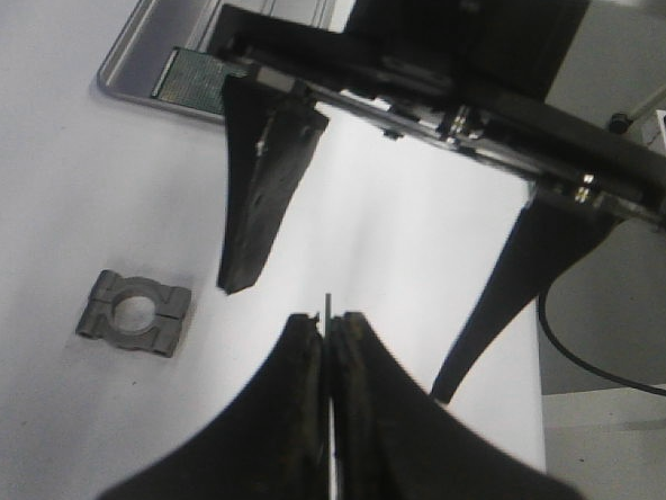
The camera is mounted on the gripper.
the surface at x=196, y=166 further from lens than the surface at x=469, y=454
yes
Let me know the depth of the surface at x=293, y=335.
0.102 m
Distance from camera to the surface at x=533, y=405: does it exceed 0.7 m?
no
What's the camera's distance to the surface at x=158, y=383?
0.291 m
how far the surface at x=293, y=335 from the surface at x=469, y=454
0.044 m
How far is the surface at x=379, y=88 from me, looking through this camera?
0.159 m
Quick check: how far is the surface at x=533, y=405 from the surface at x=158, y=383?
0.208 m
